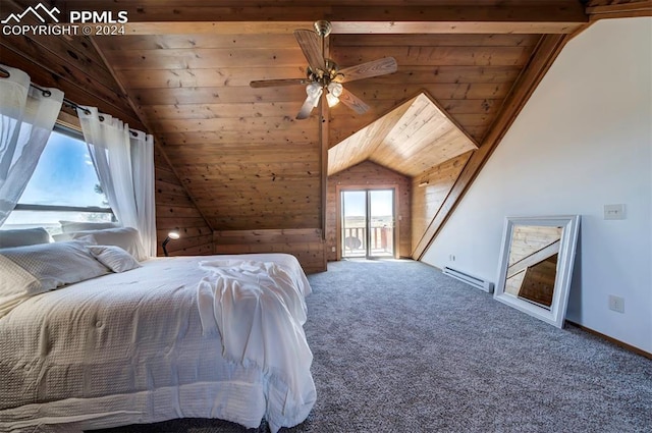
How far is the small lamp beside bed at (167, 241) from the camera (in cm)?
285.8
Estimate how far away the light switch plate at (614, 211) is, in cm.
199.6
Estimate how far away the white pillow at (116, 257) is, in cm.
179.3
